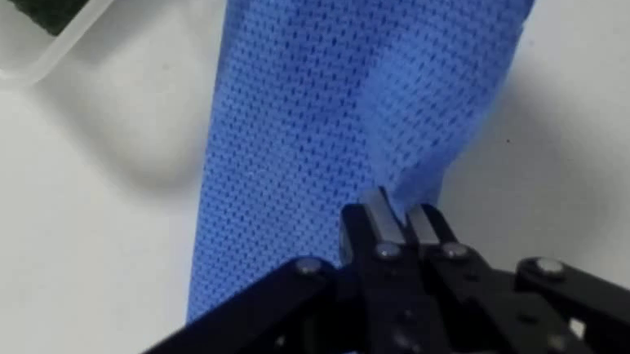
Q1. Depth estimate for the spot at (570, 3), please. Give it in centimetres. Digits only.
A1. 21.9

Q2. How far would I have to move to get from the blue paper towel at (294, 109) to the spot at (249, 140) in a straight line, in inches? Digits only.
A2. 0.9

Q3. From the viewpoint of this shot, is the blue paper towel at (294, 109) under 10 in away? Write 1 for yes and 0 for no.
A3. 1

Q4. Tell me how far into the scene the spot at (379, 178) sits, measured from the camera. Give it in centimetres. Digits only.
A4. 17.0

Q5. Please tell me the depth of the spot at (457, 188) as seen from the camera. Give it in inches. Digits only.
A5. 9.8

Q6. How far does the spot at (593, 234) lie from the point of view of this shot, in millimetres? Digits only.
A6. 248

